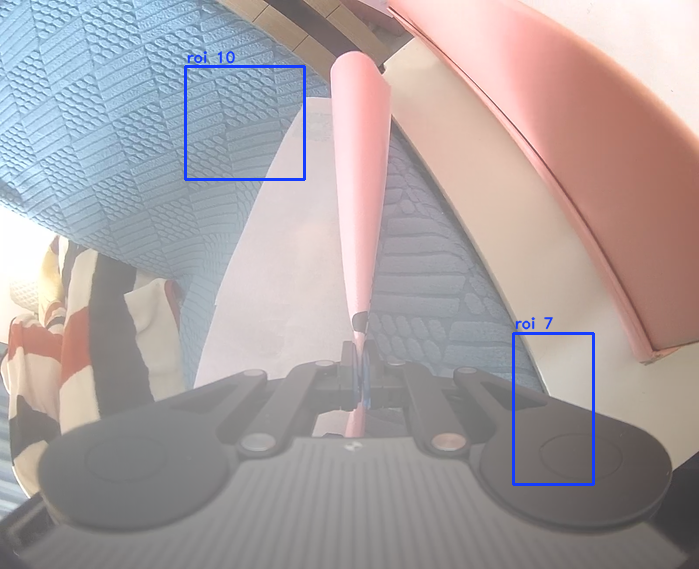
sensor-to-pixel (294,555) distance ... 3.1 cm.
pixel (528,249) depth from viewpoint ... 14.5 cm.
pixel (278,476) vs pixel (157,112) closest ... Pixel (278,476).
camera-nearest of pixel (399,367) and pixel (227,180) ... Pixel (399,367).
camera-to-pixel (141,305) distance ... 36.9 cm.
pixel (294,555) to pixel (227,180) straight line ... 36.3 cm.
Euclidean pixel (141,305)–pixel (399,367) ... 40.4 cm.
